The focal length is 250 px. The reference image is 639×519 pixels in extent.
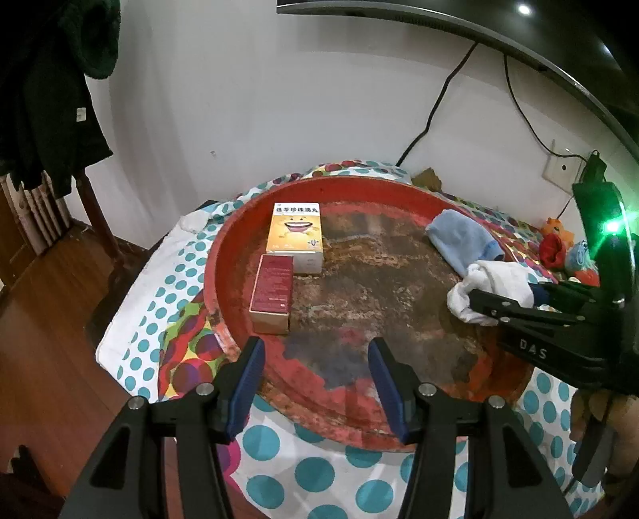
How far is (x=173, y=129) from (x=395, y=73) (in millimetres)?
577

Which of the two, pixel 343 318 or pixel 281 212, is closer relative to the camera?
pixel 343 318

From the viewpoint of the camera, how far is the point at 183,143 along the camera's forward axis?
0.53m

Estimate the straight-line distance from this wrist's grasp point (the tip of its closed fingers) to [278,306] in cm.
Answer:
4.8

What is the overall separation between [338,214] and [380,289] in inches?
5.13

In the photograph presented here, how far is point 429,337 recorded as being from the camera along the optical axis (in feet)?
0.62

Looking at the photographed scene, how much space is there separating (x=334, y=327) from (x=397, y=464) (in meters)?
0.12

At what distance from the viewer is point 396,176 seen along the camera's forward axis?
1.200 ft

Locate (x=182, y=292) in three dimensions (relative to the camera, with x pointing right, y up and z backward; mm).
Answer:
(-238, -31, -394)

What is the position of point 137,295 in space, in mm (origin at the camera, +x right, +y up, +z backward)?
(-344, -38, -382)

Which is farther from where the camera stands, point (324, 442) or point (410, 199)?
point (410, 199)

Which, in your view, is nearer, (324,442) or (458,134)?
(324,442)

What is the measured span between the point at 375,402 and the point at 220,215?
0.52m

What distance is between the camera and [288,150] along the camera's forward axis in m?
0.47

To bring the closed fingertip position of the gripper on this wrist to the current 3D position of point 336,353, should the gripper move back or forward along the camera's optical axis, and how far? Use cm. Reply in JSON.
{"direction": "forward", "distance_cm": 4.7}

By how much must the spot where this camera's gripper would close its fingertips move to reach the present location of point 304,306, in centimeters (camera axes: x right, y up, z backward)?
(-0.9, 0.9, -7.7)

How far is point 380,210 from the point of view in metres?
0.33

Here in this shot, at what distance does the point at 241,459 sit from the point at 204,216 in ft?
1.73

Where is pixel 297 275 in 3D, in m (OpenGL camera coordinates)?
(-0.017, 0.000, -0.232)

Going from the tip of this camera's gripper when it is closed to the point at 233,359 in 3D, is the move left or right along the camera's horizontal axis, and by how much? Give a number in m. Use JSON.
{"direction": "left", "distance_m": 0.046}

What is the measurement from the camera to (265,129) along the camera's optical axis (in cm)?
45.1

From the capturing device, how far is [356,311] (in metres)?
0.21

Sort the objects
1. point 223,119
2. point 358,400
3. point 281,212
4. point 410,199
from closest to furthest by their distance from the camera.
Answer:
point 358,400 → point 281,212 → point 410,199 → point 223,119

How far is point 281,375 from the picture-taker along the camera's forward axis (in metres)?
0.16

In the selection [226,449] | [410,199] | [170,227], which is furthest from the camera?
[170,227]

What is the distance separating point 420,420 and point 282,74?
0.53 m

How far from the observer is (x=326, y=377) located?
16.3 centimetres
